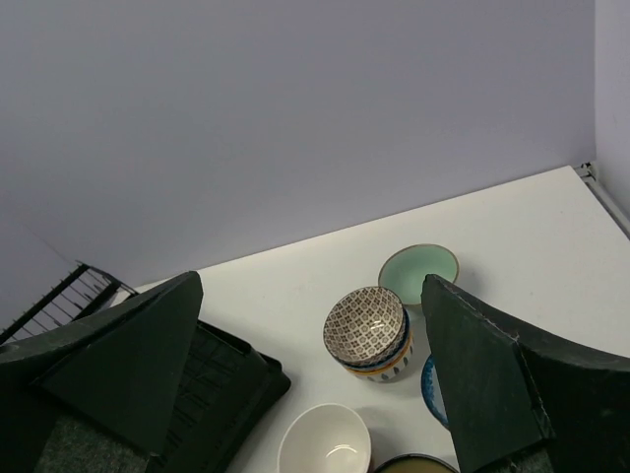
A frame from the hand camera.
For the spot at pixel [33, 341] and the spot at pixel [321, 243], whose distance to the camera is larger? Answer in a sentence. Given the spot at pixel [33, 341] and the spot at pixel [321, 243], the farther one from the lens is the spot at pixel [321, 243].
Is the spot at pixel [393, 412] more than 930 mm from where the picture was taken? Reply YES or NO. NO
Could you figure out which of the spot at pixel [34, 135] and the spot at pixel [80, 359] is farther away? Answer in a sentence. Between the spot at pixel [34, 135] and the spot at pixel [80, 359], the more distant from the lens is the spot at pixel [34, 135].
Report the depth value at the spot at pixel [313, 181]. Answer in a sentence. The z-distance from the camera to the spot at pixel [313, 181] is 757 mm.
